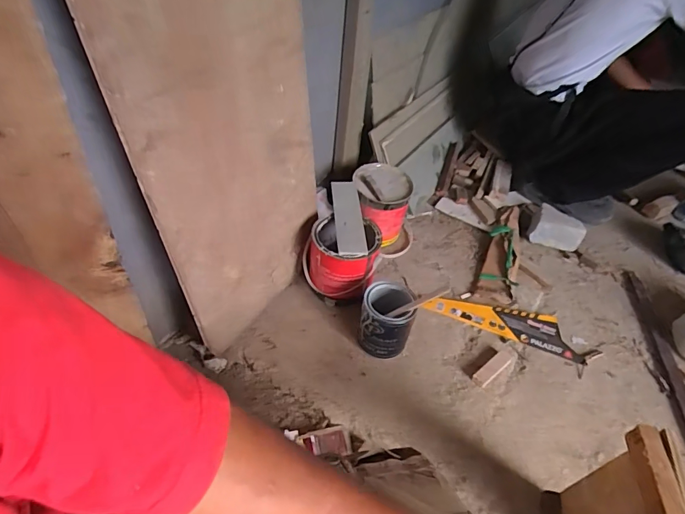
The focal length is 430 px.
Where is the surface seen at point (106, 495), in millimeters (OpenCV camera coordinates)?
(-124, 125, 224)

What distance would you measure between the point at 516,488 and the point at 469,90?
1.25 meters

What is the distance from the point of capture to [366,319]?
83.3cm

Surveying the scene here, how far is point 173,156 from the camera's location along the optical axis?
59.6cm

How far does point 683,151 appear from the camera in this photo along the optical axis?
1054 mm

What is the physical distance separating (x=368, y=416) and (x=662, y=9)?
1147 millimetres

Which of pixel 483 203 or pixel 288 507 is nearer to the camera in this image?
pixel 288 507

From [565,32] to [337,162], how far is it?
2.181ft

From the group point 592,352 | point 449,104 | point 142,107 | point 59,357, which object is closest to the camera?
point 59,357

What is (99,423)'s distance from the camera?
21.4cm

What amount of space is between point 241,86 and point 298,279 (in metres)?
0.48

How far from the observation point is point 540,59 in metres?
1.13

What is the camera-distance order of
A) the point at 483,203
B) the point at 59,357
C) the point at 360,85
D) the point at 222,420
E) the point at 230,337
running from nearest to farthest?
the point at 59,357
the point at 222,420
the point at 230,337
the point at 360,85
the point at 483,203

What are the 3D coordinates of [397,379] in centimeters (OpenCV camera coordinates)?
(11.0, 24.6, 85.7)

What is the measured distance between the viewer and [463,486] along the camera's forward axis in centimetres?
72.9

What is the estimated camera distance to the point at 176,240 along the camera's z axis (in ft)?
2.16

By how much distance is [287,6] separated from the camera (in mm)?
685

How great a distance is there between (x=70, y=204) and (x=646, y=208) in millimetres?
1519

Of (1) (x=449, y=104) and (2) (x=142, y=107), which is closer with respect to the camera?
(2) (x=142, y=107)

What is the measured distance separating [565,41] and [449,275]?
2.176 ft

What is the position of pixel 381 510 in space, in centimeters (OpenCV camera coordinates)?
(2.7, 17.4, 29.2)

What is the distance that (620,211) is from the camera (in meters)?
1.32
